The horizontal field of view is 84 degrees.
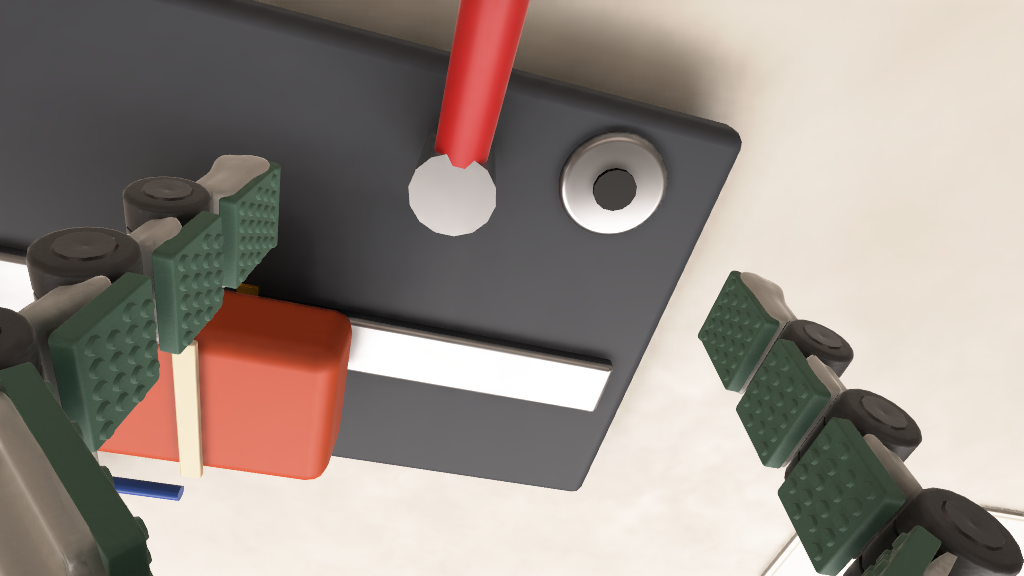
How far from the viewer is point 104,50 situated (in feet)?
0.840

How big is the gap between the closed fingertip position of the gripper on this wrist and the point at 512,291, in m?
0.180

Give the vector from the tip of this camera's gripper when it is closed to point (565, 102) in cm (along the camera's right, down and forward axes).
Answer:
(2.7, -8.0, 12.4)

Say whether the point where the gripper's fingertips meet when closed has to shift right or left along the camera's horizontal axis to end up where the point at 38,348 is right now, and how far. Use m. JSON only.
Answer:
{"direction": "left", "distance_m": 0.062}

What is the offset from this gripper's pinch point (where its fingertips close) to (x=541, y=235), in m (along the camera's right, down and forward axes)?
(0.017, -0.020, 0.161)

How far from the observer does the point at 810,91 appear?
31.0 centimetres

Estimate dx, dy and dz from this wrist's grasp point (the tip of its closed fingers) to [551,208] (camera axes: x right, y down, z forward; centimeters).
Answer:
(2.2, -3.4, 15.3)

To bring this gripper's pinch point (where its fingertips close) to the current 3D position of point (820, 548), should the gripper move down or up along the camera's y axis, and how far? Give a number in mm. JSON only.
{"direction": "down", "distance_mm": 54}

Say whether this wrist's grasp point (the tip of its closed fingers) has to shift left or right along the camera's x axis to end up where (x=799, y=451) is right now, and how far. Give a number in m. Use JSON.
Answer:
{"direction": "right", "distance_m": 0.062}

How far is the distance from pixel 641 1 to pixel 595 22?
0.079ft

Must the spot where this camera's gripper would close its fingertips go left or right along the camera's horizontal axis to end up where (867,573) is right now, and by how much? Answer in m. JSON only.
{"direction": "right", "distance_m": 0.055}

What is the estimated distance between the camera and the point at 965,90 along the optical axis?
0.312 meters

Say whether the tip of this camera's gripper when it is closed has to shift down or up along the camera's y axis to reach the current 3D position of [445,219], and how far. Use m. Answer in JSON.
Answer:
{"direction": "up", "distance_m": 0.020}

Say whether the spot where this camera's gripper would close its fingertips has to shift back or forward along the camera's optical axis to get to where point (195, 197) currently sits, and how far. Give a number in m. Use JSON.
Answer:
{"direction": "back", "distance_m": 0.038}

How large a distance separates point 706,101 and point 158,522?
0.536 metres

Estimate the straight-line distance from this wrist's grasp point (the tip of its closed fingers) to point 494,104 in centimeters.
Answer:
8.1

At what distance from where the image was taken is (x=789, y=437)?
117mm

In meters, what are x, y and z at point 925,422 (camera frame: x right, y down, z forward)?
(0.323, 0.105, 0.447)

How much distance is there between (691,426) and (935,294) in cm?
18.7

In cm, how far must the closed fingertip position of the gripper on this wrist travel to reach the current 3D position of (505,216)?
15.7
